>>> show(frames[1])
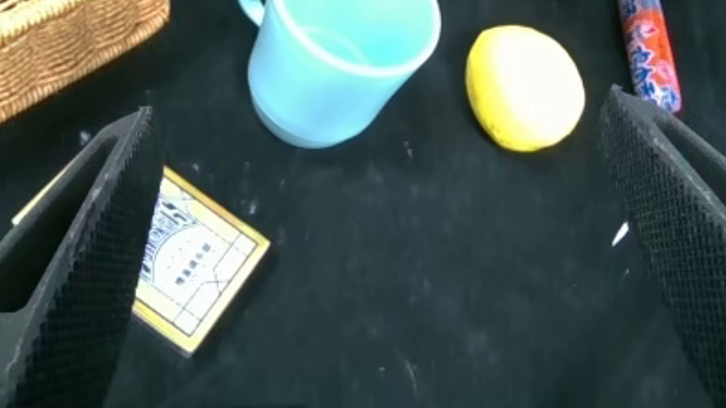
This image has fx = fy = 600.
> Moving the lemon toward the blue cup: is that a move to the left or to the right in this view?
left
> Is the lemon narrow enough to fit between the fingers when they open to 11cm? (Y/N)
Y
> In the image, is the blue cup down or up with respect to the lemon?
up
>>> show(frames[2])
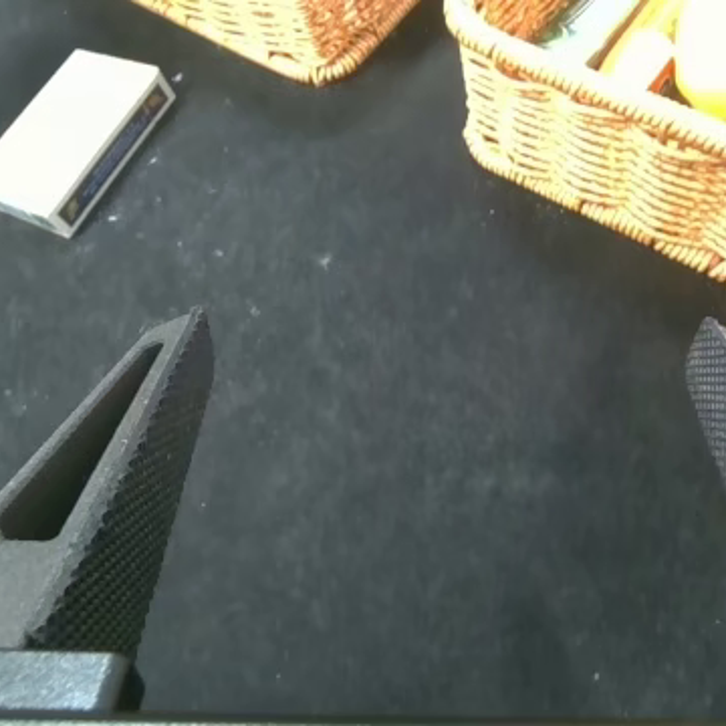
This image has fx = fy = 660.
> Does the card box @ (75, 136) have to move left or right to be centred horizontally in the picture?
right
